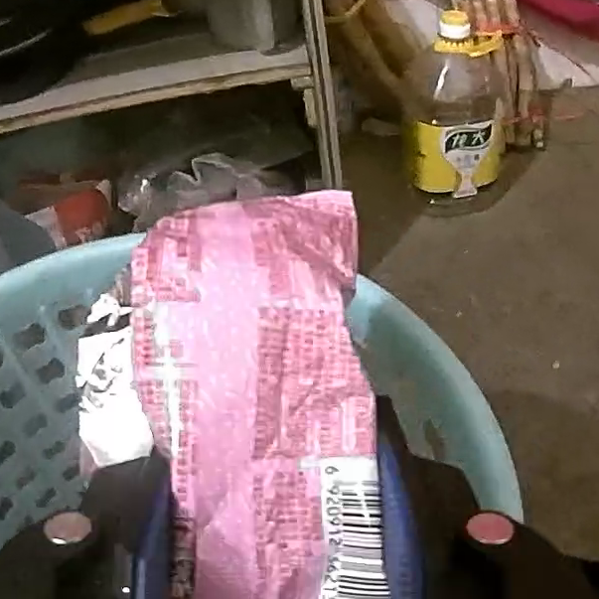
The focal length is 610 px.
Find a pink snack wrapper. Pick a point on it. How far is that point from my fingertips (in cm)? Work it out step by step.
Where the fingertips would meet: pixel (281, 421), depth ≈ 12.9 cm
Pink snack wrapper: pixel (264, 427), depth ≈ 9.8 cm
Forward = object depth - fingertip depth = 9.8 - 12.9 = -3.1 cm
Right of the fingertips ≈ -0.3 cm
Down from the fingertips ≈ -0.8 cm
Distance = sqrt(forward^2 + right^2 + down^2) = sqrt((-3.1)^2 + (-0.3)^2 + (-0.8)^2) = 3.2 cm
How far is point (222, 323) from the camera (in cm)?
10.2
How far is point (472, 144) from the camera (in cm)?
91.4
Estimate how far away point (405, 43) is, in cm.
98.3
